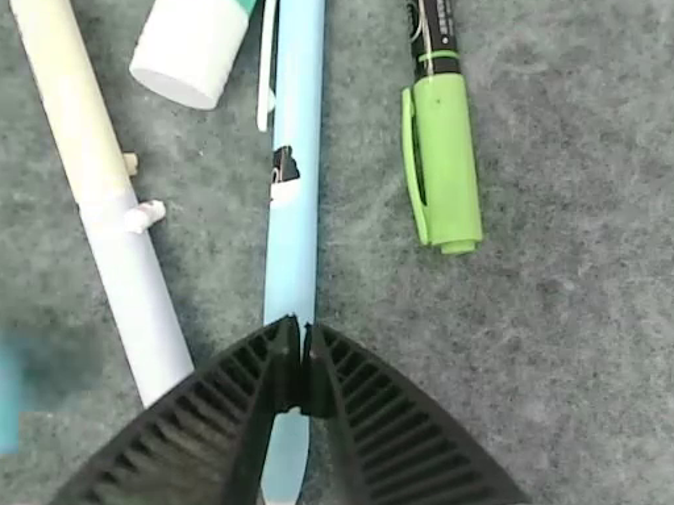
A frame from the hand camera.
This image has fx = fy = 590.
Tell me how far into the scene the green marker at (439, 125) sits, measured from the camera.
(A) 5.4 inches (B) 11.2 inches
(A)
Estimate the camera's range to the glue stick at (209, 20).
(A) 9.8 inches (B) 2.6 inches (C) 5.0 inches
(C)
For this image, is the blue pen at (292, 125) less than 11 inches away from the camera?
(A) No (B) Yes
(B)
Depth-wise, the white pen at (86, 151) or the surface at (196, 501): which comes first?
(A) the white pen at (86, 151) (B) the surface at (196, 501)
(B)
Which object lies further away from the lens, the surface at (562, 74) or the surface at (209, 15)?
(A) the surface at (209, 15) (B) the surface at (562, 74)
(B)
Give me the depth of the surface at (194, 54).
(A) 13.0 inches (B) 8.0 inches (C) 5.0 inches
(C)
